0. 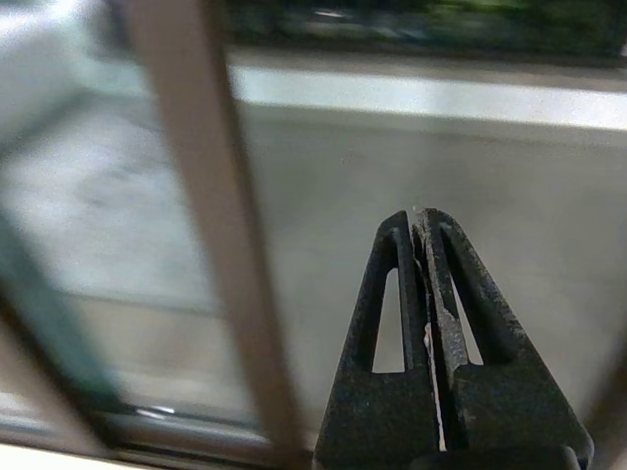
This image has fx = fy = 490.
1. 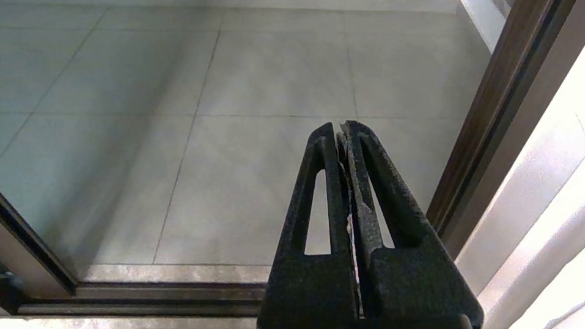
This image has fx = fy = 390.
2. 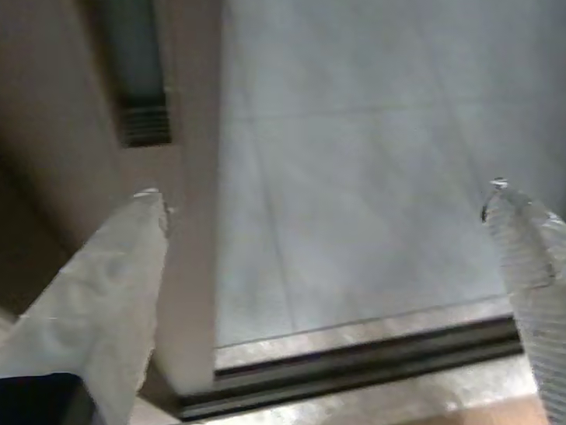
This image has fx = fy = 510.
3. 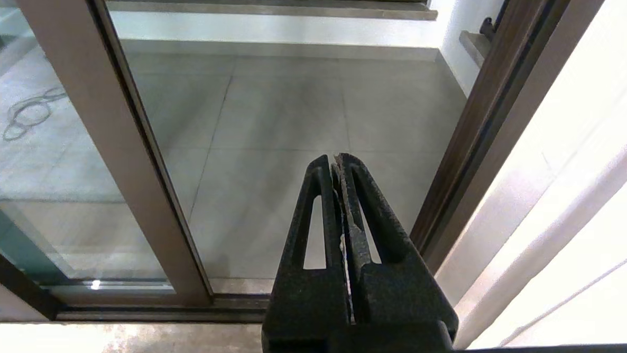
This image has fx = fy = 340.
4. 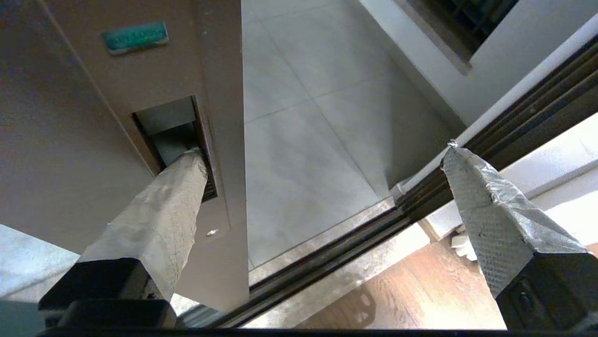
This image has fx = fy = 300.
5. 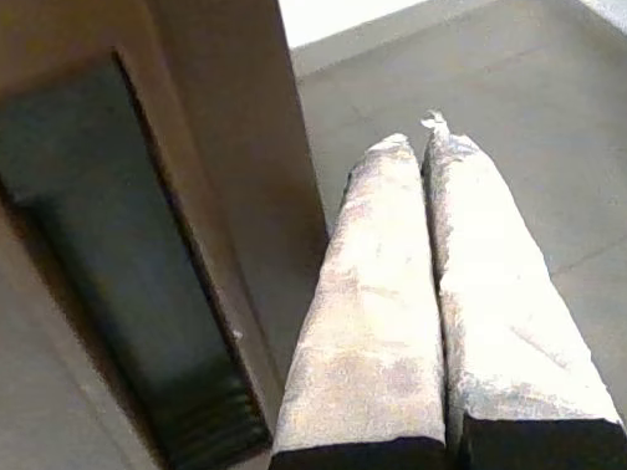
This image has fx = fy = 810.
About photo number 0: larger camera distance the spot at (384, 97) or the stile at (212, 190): The spot at (384, 97)
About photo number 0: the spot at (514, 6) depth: 6 feet
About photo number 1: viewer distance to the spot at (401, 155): 4 feet
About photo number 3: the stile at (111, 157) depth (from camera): 2 feet
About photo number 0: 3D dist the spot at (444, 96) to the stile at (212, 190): 5 feet
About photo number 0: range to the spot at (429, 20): 6 feet
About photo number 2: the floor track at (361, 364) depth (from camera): 4 feet
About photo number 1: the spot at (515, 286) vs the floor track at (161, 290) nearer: The spot at (515, 286)
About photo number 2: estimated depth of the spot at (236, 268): 4 feet
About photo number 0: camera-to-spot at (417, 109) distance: 7 feet
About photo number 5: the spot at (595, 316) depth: 5 feet
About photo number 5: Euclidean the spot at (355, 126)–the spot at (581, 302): 2 feet
